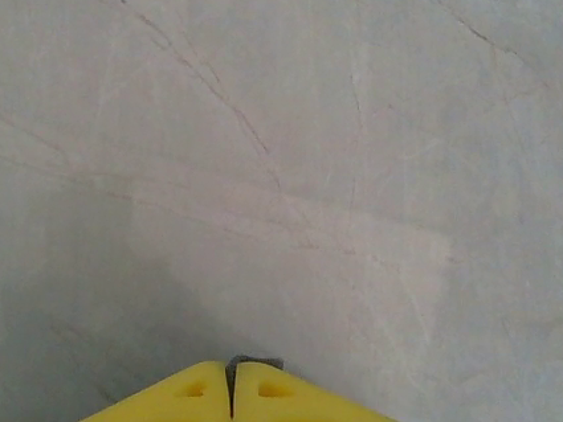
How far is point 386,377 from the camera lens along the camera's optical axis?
0.657ft

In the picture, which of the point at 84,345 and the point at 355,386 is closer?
the point at 84,345

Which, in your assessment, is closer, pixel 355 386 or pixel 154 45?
pixel 154 45

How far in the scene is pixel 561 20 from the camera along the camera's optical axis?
0.231m

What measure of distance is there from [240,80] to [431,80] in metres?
0.078

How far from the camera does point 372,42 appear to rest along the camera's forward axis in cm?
19.8

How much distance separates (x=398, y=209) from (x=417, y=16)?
0.076m

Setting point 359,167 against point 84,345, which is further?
point 359,167

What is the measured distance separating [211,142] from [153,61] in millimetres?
33

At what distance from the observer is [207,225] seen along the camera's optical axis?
175 millimetres

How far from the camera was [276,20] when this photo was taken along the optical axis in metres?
0.184

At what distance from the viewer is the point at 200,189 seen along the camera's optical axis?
0.174 meters

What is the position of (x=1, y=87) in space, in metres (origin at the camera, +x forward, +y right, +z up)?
(0.151, -0.086, 0.038)

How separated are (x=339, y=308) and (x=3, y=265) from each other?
0.379 ft

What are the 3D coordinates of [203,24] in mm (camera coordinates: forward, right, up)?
(174, -27, 64)

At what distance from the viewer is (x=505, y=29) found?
22.0 cm

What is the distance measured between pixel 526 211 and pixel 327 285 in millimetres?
94

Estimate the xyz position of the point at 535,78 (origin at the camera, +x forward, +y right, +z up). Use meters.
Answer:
(0.226, 0.106, 0.055)

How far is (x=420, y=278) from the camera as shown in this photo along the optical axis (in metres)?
0.205

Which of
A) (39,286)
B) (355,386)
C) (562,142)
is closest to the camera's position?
(39,286)

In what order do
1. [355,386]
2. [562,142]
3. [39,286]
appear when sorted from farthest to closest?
[562,142] → [355,386] → [39,286]

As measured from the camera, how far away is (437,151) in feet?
0.684

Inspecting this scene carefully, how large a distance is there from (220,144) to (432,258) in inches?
3.69
